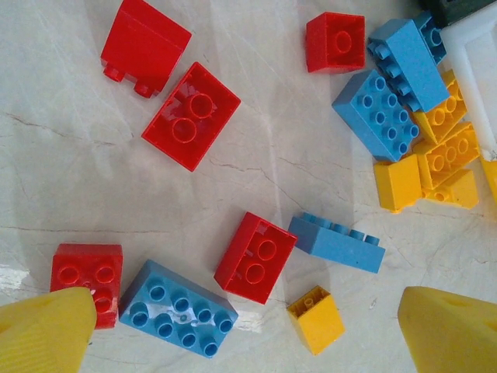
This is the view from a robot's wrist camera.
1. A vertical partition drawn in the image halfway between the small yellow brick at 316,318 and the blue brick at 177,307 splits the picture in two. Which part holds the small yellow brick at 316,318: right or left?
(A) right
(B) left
A
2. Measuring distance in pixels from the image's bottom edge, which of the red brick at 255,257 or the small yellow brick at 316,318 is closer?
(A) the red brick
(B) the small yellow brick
B
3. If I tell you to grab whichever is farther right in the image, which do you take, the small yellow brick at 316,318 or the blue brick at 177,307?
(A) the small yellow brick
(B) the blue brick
A
